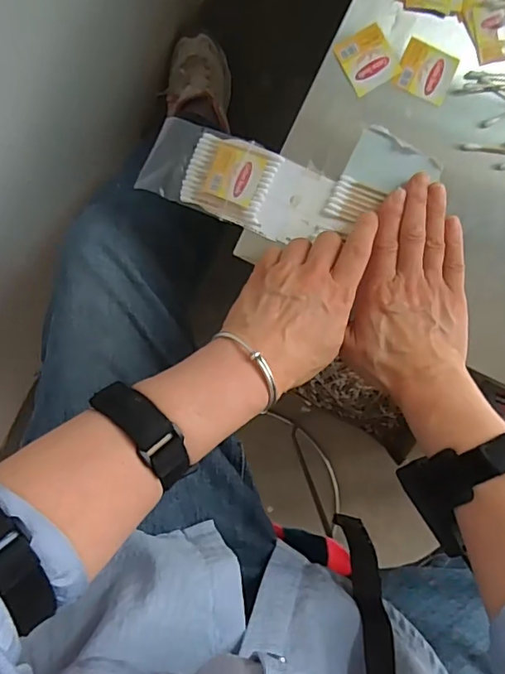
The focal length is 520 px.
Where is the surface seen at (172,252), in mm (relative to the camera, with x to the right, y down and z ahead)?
(-80, -85, 524)

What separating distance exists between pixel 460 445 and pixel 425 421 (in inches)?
1.16

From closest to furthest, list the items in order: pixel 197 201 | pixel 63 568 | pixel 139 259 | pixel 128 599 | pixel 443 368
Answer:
pixel 63 568 → pixel 128 599 → pixel 443 368 → pixel 197 201 → pixel 139 259

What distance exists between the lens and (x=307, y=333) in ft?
1.173

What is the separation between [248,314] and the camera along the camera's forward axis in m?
0.362

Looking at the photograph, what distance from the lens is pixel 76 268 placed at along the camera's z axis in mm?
451

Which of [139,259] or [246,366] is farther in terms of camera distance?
[139,259]

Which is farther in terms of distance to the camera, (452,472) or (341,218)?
(341,218)

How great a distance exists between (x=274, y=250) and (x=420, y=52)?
0.194 m

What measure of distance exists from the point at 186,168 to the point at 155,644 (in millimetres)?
348

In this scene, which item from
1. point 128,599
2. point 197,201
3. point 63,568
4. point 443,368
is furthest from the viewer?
point 197,201

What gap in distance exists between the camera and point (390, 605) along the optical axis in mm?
392

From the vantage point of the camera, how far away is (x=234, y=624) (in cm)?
33.7

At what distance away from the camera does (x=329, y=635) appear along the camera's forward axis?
35.3 centimetres

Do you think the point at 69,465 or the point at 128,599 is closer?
the point at 69,465

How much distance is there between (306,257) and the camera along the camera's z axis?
0.381 m

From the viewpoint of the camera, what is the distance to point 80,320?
437mm

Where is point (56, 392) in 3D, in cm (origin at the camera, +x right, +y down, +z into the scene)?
(-16.2, 4.6, 43.2)

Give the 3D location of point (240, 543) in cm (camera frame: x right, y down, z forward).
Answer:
(-0.9, 16.2, 41.0)

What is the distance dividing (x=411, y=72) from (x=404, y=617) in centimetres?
41.6

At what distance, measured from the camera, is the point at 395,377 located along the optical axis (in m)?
0.390

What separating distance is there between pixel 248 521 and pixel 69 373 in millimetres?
192

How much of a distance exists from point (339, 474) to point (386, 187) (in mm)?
600
